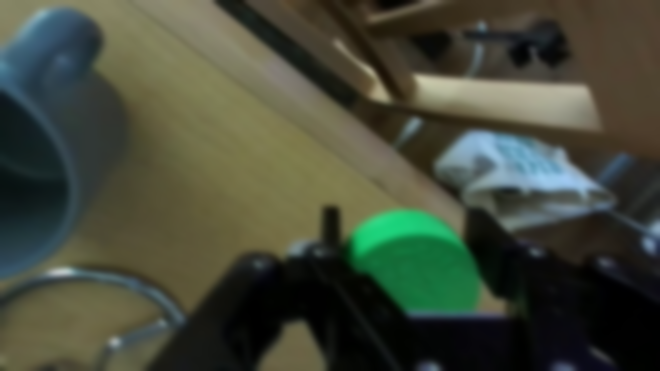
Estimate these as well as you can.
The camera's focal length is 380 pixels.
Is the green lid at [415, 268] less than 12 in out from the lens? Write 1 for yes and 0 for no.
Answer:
1
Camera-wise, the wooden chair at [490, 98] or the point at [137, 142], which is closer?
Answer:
the point at [137, 142]
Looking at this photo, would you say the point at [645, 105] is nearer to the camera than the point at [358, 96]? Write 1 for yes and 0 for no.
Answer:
1
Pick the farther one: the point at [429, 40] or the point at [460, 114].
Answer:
the point at [429, 40]
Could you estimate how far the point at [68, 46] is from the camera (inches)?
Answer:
around 5.5 in
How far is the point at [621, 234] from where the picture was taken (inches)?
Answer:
around 59.9 in
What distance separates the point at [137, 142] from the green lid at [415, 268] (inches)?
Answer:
around 7.0 in
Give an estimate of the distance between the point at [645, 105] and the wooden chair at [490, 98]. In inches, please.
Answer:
around 6.0 in
